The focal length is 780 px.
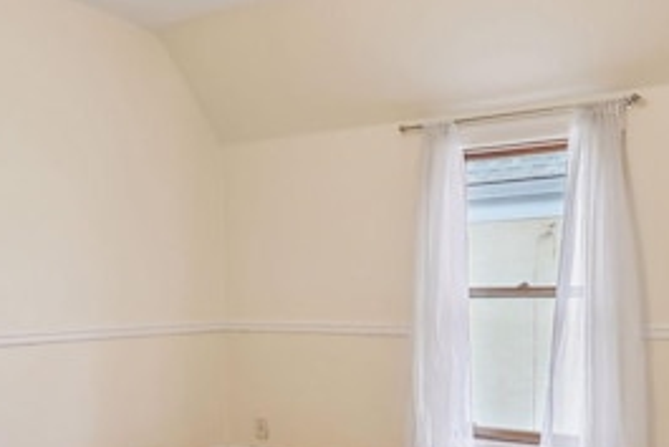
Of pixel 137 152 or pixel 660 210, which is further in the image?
pixel 137 152

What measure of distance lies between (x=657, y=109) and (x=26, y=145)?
116 inches

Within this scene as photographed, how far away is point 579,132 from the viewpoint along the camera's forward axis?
374 centimetres

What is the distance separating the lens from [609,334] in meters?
3.53

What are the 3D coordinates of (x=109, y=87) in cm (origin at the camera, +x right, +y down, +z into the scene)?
(-119, -71, 420)

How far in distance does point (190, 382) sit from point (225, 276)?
2.35 feet

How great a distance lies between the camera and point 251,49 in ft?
14.2

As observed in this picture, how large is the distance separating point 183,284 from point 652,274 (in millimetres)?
2558

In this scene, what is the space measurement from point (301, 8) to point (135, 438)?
7.96ft

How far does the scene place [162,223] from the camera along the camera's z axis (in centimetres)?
447

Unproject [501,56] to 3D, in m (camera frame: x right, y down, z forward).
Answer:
(0.79, -0.78, 3.80)

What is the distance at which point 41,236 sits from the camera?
3773 millimetres

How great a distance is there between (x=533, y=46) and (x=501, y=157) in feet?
2.11

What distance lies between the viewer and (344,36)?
4.04 meters

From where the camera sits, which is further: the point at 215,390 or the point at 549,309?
the point at 215,390

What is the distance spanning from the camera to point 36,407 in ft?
12.1

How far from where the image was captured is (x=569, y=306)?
3.68m

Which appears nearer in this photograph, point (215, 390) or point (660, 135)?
point (660, 135)

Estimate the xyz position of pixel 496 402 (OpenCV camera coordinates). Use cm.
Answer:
(87, 97, 411)

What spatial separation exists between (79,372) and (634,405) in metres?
2.69

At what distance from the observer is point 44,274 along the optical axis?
3.78 metres
